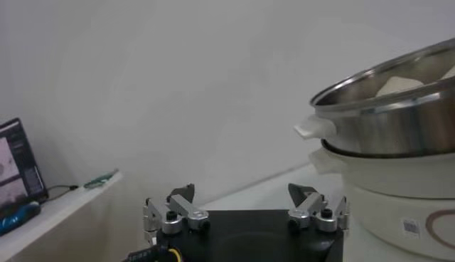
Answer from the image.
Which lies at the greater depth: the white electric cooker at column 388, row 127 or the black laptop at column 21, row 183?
black laptop
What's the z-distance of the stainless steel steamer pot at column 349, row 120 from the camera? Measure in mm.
286
